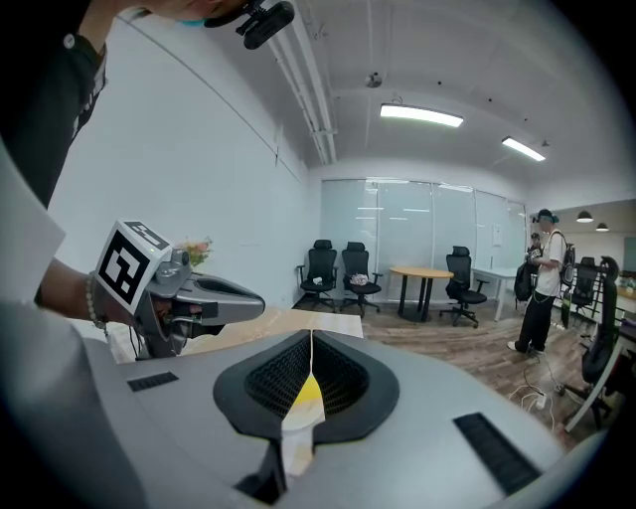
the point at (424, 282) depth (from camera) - 2.18m
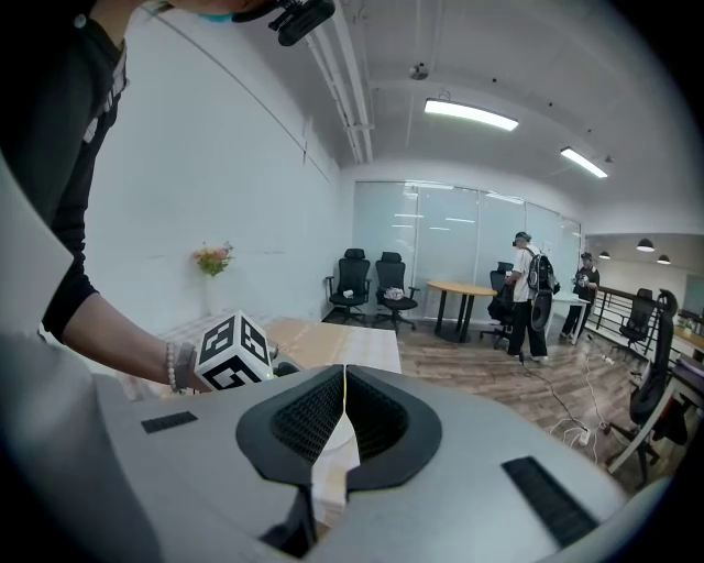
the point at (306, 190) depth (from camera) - 1.58m
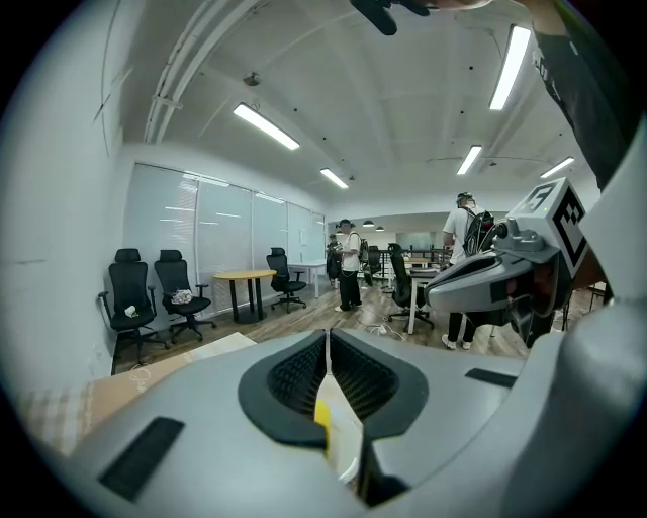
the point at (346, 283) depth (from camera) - 2.55m
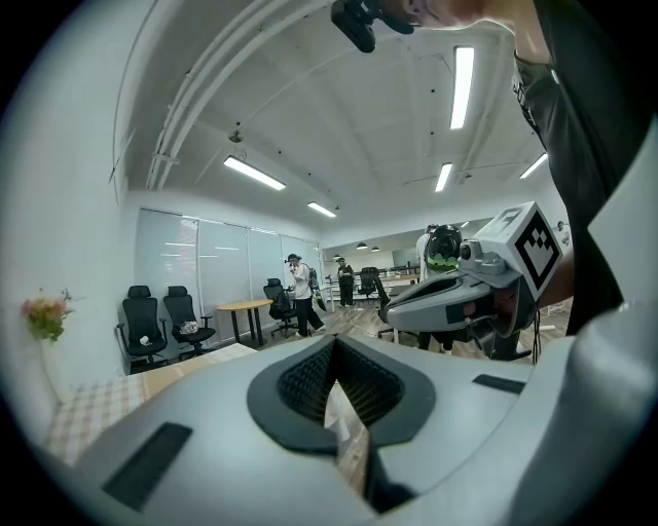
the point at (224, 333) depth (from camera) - 2.48m
